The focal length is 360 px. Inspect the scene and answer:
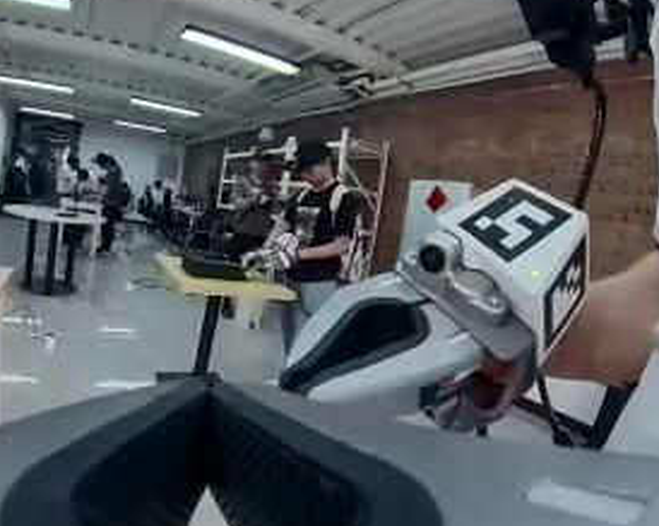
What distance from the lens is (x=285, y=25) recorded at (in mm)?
2713

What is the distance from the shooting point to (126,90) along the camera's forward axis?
13.293ft

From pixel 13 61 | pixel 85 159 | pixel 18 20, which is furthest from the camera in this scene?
pixel 85 159

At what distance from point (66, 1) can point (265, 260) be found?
2.50 metres

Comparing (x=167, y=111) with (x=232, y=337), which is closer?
(x=232, y=337)

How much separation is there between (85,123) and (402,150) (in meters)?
4.33

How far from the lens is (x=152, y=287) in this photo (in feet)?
11.83

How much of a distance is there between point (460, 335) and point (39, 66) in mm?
5514

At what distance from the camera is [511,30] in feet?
9.00

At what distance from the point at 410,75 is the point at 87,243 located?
4.50 m

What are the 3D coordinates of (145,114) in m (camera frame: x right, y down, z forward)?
(-2.556, -2.156, 4.436)

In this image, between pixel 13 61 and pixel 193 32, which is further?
pixel 13 61

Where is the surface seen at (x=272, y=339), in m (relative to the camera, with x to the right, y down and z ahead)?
(-0.449, 0.650, 3.042)

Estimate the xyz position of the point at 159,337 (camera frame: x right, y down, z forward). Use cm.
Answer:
(-121.3, 59.0, 248.1)

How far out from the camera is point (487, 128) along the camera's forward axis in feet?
10.07

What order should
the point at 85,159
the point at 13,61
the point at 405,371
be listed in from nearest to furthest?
the point at 405,371 < the point at 13,61 < the point at 85,159

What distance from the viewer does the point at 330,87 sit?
4006 mm

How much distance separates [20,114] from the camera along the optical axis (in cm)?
347.0

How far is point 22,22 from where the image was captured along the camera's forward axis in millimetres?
2506

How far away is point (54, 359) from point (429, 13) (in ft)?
12.16

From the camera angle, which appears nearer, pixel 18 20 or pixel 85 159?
pixel 18 20

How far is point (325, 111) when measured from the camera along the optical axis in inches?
177.93

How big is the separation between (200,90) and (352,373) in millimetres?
5241
